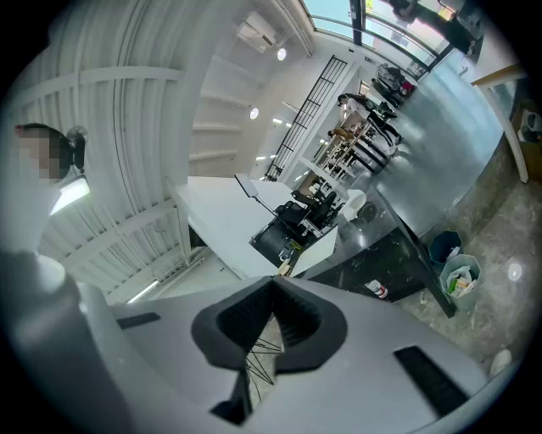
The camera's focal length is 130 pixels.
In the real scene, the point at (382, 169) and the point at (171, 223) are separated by 454.5cm, point to point.
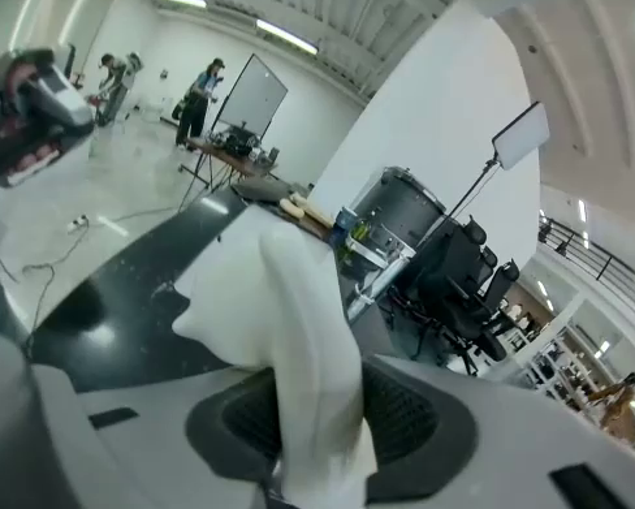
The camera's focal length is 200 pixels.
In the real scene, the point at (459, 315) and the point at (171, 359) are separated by 175.0cm, point to point.
